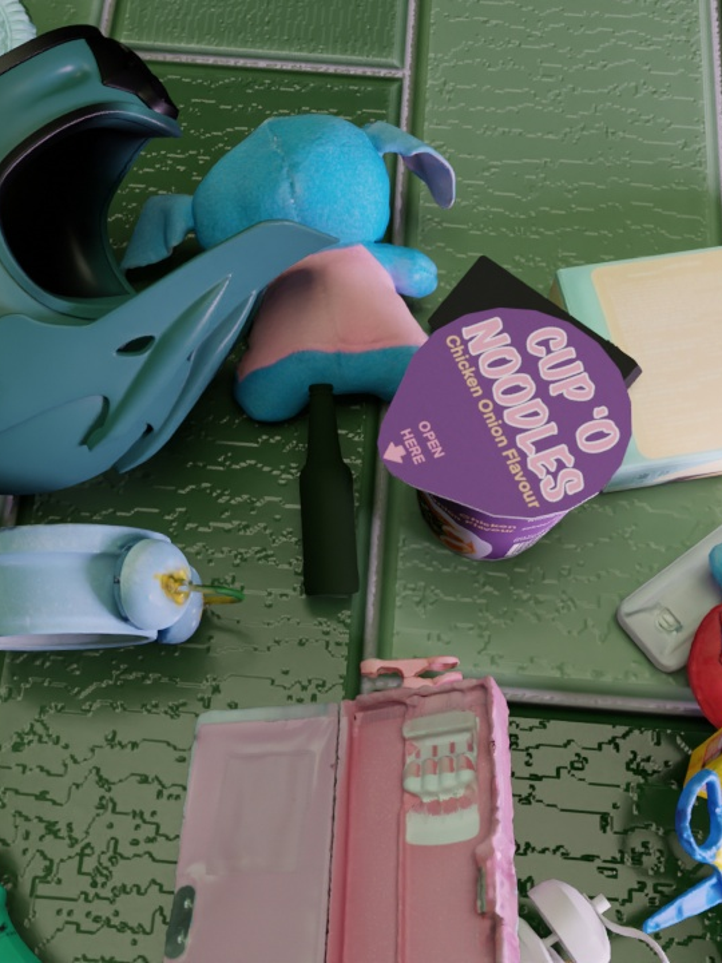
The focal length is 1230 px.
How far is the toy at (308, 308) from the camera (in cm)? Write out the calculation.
Endpoints: (122, 268), (437, 268)
Actual size ≈ 19.6 cm
Apparent size = 437 − 122 = 315 px
Distance from the camera = focal length × actual size / apparent size = 1230 × 19.6 / 315 = 76.5 cm
